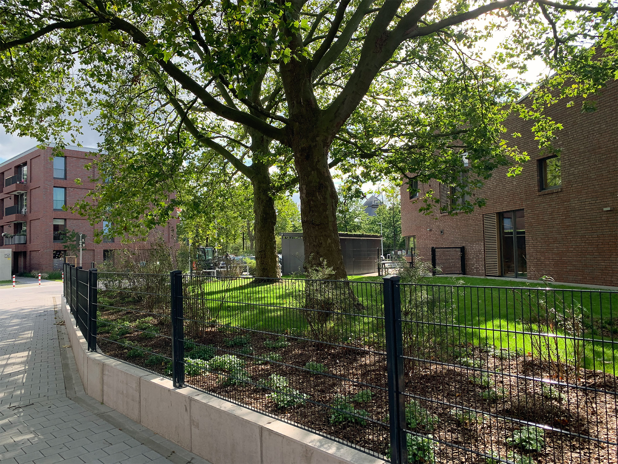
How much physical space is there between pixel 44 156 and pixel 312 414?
44791 mm

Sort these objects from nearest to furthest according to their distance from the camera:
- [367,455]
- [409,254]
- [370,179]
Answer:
[367,455] → [370,179] → [409,254]

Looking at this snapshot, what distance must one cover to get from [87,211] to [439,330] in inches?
468

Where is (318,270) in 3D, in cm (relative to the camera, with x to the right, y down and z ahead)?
(13, 54, 608)

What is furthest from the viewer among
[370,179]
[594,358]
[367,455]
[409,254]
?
[409,254]

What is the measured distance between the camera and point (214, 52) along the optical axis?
6.82m

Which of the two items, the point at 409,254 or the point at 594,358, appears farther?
the point at 409,254

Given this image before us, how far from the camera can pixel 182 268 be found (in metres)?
9.59

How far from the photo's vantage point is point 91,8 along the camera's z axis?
7703mm

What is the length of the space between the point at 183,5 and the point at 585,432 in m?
8.07

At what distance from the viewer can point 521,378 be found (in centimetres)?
235

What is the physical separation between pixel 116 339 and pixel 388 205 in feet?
198

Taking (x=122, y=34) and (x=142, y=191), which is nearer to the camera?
(x=122, y=34)

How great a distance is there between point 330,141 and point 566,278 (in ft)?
38.8

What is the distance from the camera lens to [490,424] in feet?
8.48

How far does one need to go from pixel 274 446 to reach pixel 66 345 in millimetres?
8360

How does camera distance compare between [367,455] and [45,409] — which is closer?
[367,455]

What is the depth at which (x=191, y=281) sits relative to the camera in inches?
188

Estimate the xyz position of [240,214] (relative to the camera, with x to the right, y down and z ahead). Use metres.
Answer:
(-3.45, -0.88, 21.62)

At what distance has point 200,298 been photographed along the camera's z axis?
4.65 m

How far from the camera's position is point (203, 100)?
30.1 ft

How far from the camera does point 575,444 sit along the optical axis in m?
2.95

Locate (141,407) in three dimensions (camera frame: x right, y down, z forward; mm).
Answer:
(-1945, 2031, 4953)
